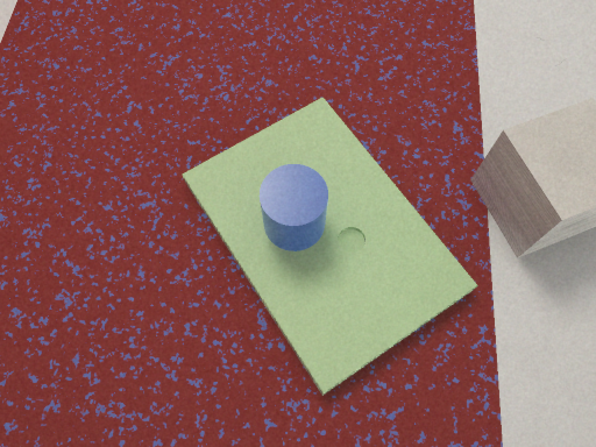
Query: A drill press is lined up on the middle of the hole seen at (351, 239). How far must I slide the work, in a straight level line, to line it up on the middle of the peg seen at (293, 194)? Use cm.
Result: 3.4
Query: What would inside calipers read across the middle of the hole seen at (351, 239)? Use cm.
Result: 1.5
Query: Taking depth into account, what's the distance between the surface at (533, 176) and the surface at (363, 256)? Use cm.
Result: 9.6
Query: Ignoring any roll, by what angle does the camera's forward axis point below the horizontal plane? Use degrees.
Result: 67
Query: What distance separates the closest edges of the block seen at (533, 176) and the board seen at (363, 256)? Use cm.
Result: 3.5
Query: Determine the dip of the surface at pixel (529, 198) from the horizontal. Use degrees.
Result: 90
